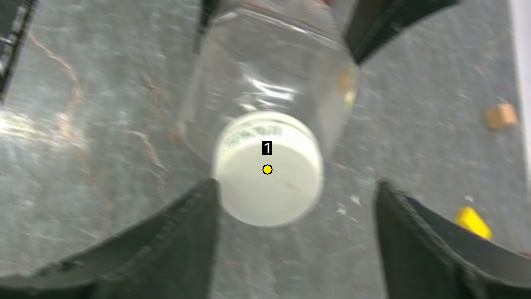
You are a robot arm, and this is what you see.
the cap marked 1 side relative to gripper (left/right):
Left.
